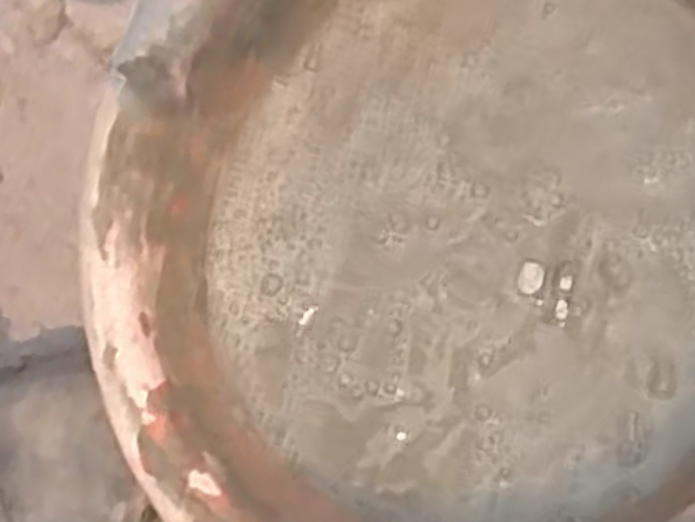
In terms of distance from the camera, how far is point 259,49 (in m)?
0.39

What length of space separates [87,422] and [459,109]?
8.38 inches

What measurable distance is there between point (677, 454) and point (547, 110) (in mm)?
142

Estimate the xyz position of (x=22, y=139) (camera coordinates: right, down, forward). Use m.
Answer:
(-0.171, -0.066, 0.570)

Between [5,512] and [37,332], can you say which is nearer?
[5,512]

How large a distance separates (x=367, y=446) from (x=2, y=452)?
0.18 metres

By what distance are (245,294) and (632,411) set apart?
152 millimetres

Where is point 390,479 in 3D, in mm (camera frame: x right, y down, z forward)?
(17, 80, 385)

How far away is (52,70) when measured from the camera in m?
0.56

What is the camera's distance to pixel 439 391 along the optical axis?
1.278ft

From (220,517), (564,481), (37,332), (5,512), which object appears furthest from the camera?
(37,332)

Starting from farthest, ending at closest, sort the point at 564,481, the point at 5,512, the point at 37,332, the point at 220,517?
1. the point at 37,332
2. the point at 5,512
3. the point at 564,481
4. the point at 220,517

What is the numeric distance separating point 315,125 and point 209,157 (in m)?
0.05

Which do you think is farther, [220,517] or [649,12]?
[649,12]

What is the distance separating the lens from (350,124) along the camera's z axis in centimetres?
41.1

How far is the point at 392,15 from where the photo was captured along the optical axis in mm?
417

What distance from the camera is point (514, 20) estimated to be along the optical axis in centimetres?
41.2

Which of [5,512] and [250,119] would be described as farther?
[5,512]

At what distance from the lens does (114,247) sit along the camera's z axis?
1.122ft

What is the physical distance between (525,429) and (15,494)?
228 millimetres

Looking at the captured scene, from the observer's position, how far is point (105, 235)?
1.121 ft

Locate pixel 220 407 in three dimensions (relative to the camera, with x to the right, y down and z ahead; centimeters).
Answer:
(-4.4, 5.2, 38.0)

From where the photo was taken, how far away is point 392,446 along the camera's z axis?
0.39m
